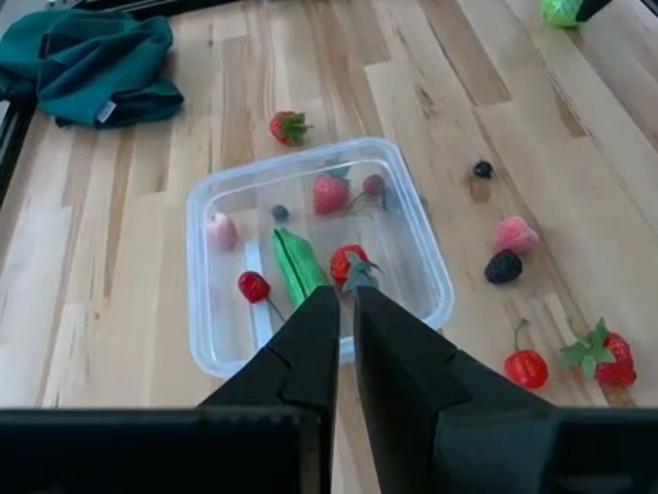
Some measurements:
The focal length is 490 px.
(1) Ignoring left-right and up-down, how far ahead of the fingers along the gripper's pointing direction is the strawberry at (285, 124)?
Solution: Looks like 40.3cm.
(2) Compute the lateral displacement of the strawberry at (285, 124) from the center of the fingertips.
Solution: For the strawberry at (285, 124): 3.5cm left.
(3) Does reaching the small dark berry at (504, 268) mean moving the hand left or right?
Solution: Looks like right.
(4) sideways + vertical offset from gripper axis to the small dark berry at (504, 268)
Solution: It's 13.7cm right and 9.9cm down in the gripper's frame.
